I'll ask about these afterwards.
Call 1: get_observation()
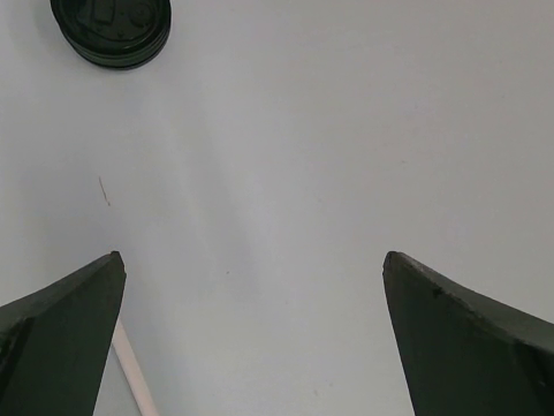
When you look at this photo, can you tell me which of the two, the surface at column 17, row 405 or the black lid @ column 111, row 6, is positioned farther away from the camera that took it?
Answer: The black lid @ column 111, row 6 is farther.
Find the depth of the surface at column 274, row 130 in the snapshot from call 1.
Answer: Roughly 399 mm from the viewpoint.
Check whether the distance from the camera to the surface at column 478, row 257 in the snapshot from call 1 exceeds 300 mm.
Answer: yes
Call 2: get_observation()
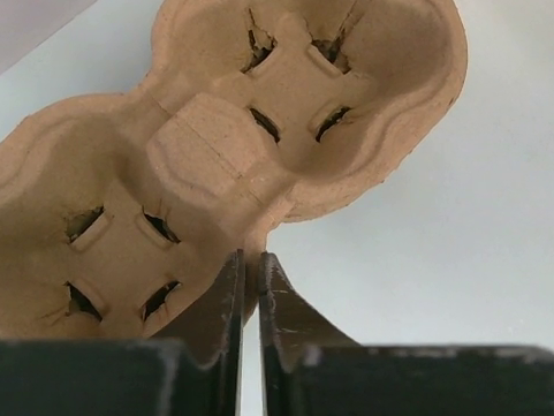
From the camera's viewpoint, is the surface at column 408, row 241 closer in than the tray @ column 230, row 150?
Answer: no
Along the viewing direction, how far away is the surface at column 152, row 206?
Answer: I'd say 183 mm.
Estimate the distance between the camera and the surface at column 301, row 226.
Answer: The depth is 247 mm.
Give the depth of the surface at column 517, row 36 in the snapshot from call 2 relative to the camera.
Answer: The depth is 269 mm.
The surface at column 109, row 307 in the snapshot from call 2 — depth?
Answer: Estimated at 185 mm.
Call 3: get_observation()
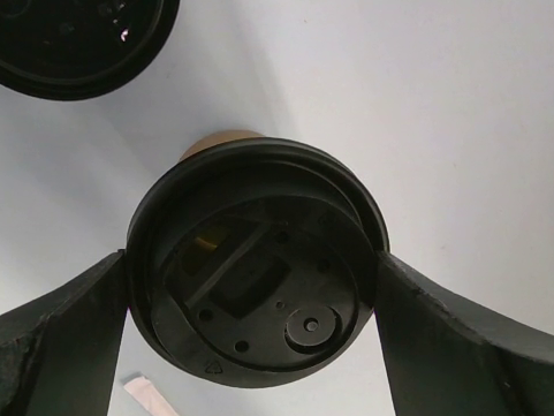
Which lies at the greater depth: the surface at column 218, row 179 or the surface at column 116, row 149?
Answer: It would be the surface at column 116, row 149.
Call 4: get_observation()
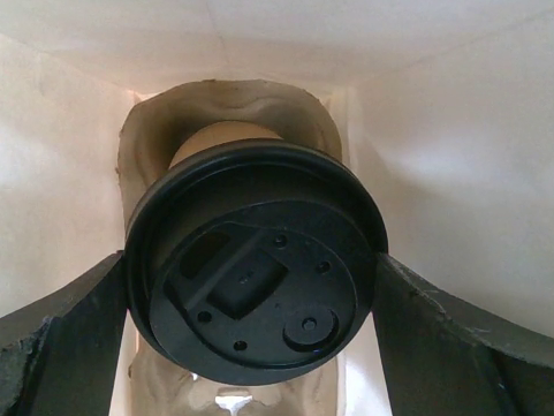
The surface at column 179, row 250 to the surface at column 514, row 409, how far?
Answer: Estimated: 85 mm.
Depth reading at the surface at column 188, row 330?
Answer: 135 mm, roughly.
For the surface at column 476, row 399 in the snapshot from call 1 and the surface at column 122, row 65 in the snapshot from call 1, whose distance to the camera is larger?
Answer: Looks like the surface at column 122, row 65 in the snapshot from call 1.
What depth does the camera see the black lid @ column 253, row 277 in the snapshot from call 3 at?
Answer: The black lid @ column 253, row 277 in the snapshot from call 3 sits about 136 mm away.
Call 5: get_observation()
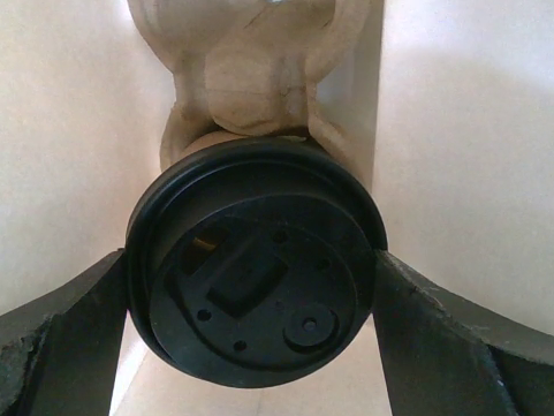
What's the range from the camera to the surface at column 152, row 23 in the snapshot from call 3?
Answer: Roughly 169 mm.
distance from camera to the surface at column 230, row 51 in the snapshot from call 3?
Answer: About 204 mm from the camera.
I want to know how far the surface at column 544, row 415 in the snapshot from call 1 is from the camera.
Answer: The depth is 69 mm.
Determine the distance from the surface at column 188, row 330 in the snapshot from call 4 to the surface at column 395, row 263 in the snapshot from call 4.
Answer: Roughly 65 mm in a straight line.
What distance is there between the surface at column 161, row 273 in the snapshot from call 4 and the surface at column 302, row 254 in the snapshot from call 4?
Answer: Somewhere around 41 mm.
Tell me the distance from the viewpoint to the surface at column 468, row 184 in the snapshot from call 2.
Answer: Looks like 257 mm.
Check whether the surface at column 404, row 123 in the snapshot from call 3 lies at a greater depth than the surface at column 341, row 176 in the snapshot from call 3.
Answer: yes
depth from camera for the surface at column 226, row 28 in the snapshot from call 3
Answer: 200 mm.
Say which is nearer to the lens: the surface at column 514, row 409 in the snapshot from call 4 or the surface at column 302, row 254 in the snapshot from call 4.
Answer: Going with the surface at column 514, row 409 in the snapshot from call 4.
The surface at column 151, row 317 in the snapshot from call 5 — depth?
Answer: It's roughly 131 mm from the lens.
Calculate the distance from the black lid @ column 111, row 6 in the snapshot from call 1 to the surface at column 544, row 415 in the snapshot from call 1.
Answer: Around 396 mm, point to point.
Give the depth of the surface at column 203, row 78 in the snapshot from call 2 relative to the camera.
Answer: Depth: 189 mm.
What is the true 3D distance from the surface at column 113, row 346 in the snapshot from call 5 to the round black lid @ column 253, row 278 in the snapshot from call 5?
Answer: I get 45 mm.
